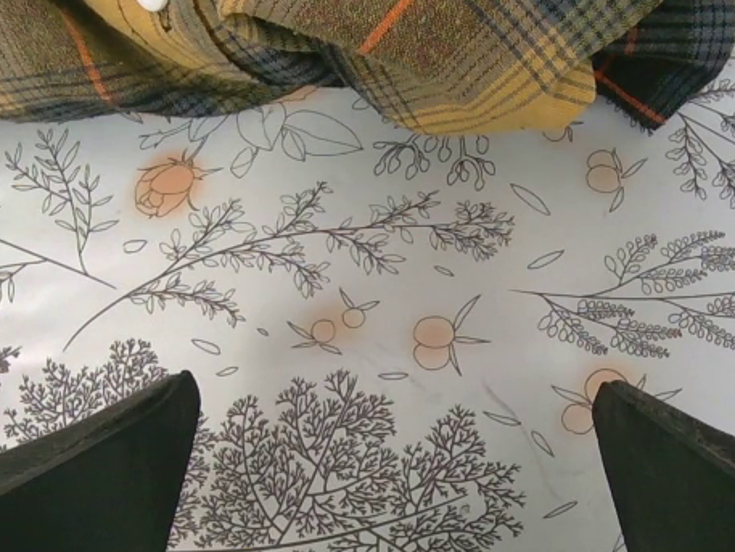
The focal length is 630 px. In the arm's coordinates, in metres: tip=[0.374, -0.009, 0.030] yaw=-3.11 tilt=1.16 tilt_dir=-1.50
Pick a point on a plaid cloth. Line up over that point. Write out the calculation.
Plaid cloth: pixel (15, 24)
Where the gripper would land: (402, 406)
Gap right in the picture ≈ -0.094 m
Gap up in the picture ≈ 0.089 m
Picture right, in the arm's axes = (cos(yaw), sin(yaw)) = (cos(-3.11), sin(-3.11)) = (-1.000, -0.032)
Picture up, in the arm's axes = (-sin(yaw), cos(yaw)) = (0.032, -1.000)
Move = gap right * picture right + gap up * picture up = -0.094 * (-1.000, -0.032) + 0.089 * (0.032, -1.000) = (0.097, -0.086) m
Target = tip + move = (0.374, -0.009) + (0.097, -0.086) = (0.471, -0.095) m
Distance to move = sqrt(0.097^2 + (-0.086)^2) = 0.130 m
Lined up before the move (within 0.02 m)? 0.130 >= 0.02, so no
